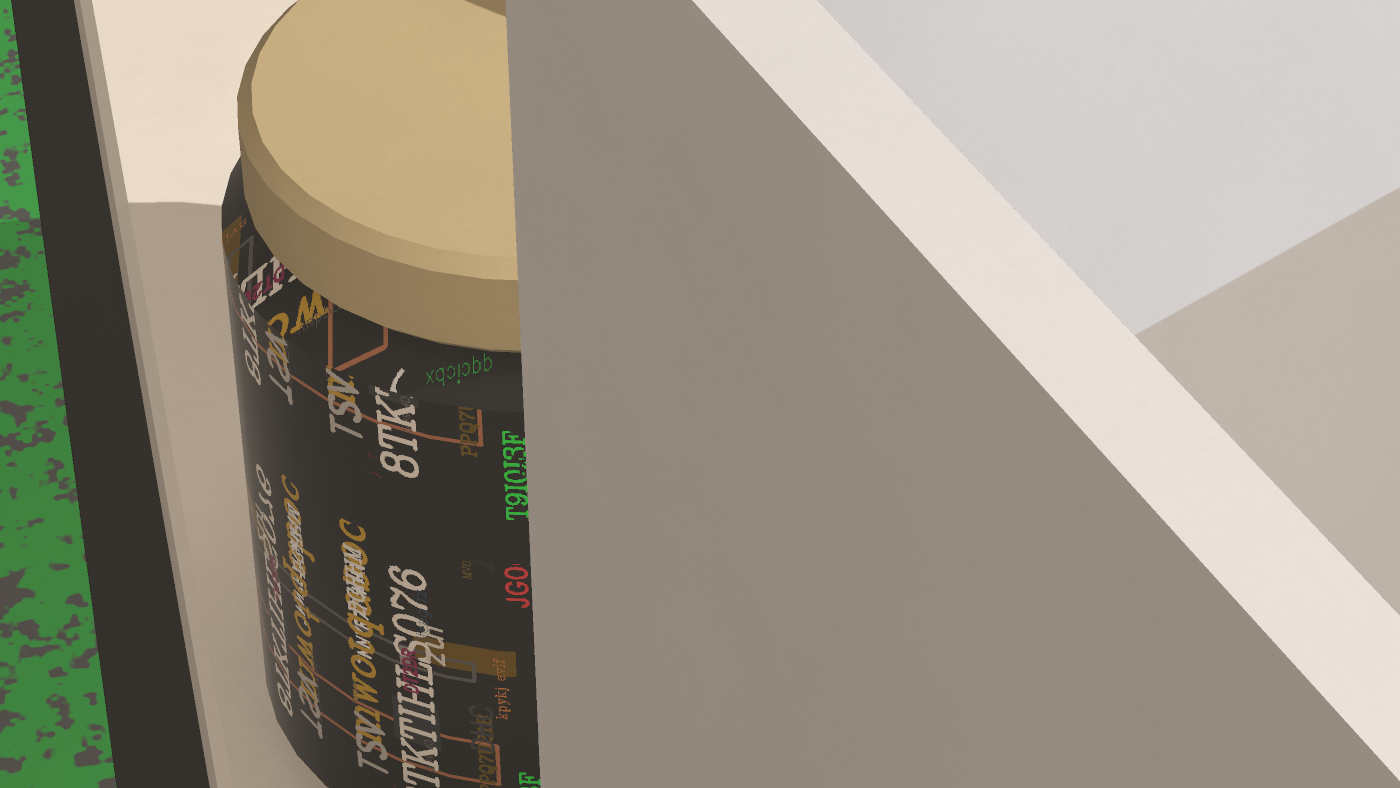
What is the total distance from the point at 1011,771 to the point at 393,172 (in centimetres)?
20.6

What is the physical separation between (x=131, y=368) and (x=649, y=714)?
635 mm

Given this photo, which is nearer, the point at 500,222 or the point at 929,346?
the point at 929,346

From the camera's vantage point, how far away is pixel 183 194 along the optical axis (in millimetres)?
702

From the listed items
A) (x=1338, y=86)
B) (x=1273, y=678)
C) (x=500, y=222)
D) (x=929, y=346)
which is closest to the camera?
(x=1273, y=678)

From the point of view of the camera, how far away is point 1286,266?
1.494ft

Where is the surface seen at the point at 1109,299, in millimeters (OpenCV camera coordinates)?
(43, -10, 445)

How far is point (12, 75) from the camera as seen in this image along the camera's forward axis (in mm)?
1822

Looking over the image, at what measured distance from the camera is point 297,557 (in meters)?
0.561

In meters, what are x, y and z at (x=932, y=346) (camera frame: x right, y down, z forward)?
(0.018, -0.004, 0.331)

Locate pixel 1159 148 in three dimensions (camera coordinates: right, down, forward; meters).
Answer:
(0.047, -0.025, 0.436)

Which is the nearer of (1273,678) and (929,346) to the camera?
(1273,678)

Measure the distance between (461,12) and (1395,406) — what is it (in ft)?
0.475

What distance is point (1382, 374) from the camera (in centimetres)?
47.3

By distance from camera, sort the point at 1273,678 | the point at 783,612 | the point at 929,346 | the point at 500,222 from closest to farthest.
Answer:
the point at 1273,678
the point at 929,346
the point at 783,612
the point at 500,222

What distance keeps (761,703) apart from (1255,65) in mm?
93

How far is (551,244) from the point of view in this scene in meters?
0.405

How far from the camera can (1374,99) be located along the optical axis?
0.447 m

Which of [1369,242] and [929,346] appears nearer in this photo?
[929,346]

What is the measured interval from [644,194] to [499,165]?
153 mm

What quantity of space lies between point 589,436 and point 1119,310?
6.7 centimetres

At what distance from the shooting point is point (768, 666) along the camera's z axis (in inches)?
15.18

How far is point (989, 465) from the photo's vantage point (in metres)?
0.327
